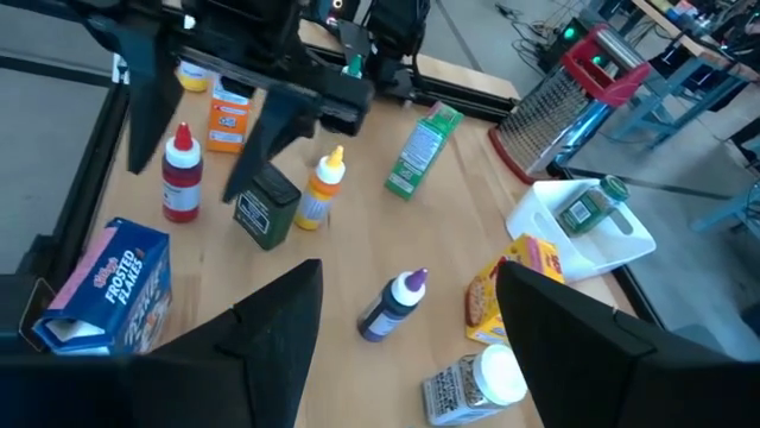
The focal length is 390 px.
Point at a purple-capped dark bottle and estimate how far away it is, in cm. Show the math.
Location: (393, 302)
Opposite edges: (383, 292), (406, 315)
Span in the image = √((406 - 383)² + (315 - 292)²) = 33 px
Physical span ≈ 3.0 cm
Depth = focal length × physical span / span in the image = 390 × 3.0 / 33 = 35.5 cm
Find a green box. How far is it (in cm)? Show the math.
Location: (423, 150)
Opposite edges: (393, 193), (447, 107)
Span in the image = √((447 - 393)² + (193 - 107)²) = 102 px
Physical span ≈ 13.4 cm
Depth = focal length × physical span / span in the image = 390 × 13.4 / 102 = 51.2 cm
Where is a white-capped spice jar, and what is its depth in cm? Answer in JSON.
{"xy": [475, 383], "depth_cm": 31.0}
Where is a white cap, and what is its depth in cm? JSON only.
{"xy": [182, 153], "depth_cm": 33.2}
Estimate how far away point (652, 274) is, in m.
2.222
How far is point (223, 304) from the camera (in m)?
0.358
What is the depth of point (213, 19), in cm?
22.9
